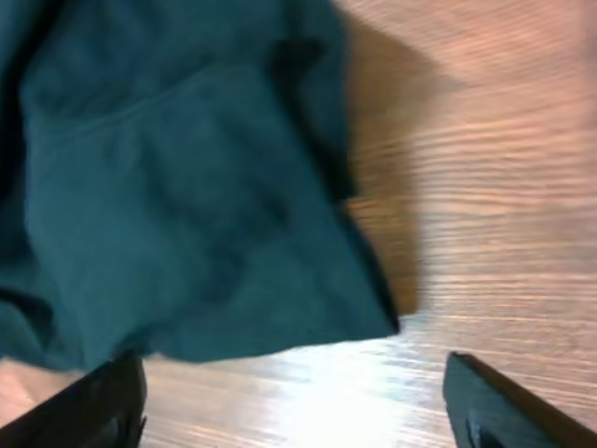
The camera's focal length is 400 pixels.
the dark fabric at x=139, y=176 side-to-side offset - 3.0 in left
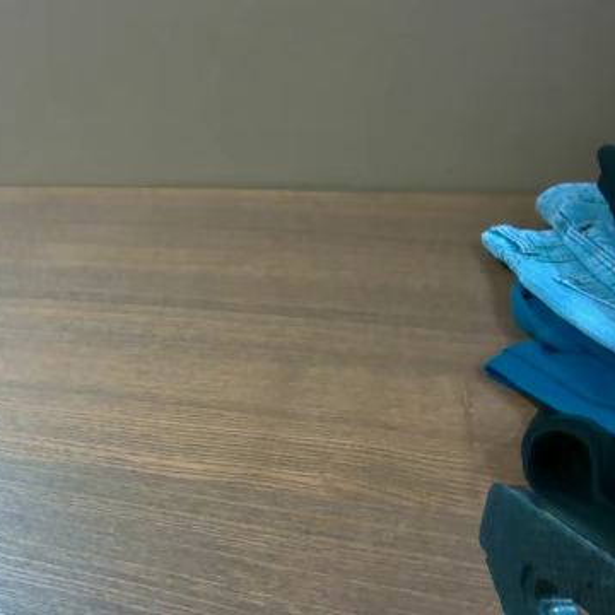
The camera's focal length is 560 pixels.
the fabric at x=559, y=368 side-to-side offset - 7.4 in right
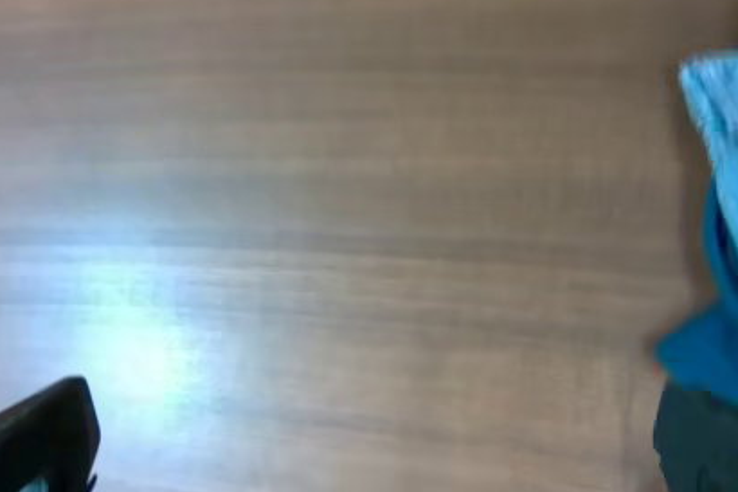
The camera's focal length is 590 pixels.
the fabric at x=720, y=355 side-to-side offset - 6.5 in right
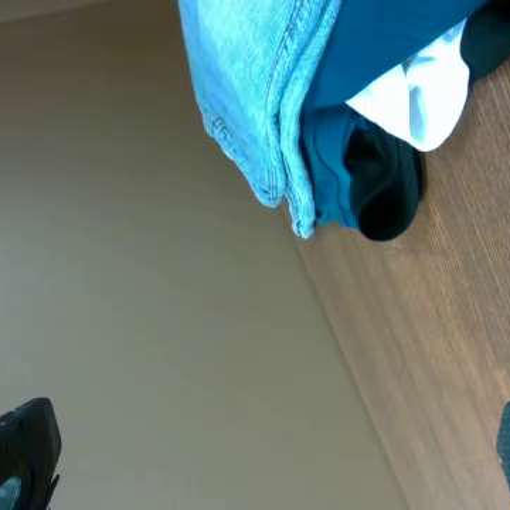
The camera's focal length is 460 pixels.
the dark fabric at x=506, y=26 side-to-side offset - 2.6 in right
